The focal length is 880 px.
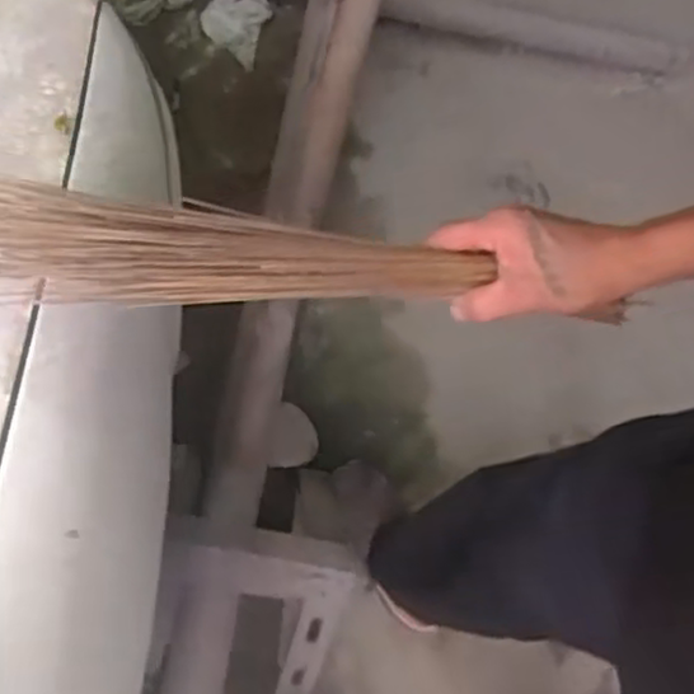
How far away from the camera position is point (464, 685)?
53.69 inches

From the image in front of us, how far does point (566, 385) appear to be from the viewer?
1.426 metres

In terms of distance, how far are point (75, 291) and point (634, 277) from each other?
14.40 inches

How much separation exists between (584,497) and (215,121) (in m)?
0.974

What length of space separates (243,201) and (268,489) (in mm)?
483

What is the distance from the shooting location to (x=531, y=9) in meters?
1.614

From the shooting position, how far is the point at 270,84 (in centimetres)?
148.9

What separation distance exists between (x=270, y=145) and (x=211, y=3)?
0.906 feet

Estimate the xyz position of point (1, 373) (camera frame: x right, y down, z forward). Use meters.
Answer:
(-0.259, 0.020, 0.639)

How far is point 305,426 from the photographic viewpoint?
135.7cm

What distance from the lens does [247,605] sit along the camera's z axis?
125.0 cm

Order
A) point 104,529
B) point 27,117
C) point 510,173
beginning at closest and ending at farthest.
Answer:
point 104,529 → point 27,117 → point 510,173

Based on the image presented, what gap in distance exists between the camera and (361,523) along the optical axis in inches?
54.26

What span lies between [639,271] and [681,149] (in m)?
1.135

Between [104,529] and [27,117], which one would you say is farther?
[27,117]

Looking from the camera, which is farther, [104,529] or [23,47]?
[23,47]

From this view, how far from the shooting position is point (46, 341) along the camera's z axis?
0.630 m

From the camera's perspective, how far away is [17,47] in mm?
755

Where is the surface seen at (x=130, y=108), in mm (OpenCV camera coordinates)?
(-202, -223, 797)

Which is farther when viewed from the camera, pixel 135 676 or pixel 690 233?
pixel 135 676

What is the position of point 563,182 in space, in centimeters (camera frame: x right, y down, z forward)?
(36.9, -28.8, 159.0)

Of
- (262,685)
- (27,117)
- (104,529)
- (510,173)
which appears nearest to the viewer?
(104,529)

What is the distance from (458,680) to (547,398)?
441 mm
